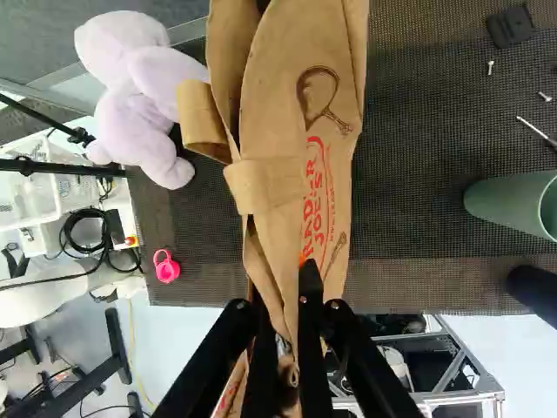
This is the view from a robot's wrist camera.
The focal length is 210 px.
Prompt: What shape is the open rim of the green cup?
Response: Round

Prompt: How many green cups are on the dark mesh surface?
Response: One

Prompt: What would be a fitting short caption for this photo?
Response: Robot gripper at a brown paper bag

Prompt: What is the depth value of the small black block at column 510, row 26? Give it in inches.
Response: Close to 12.9 inches.

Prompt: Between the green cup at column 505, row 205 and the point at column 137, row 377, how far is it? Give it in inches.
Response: Around 90.5 inches, point to point.

